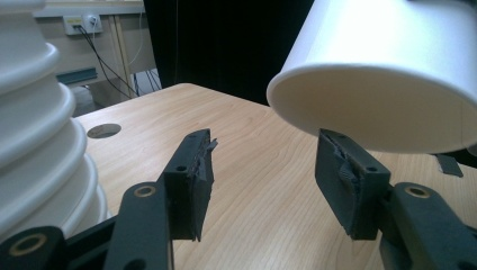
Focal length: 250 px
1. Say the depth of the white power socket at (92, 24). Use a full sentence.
Measured from the camera, the white power socket at (92, 24) is 127.1 cm away.
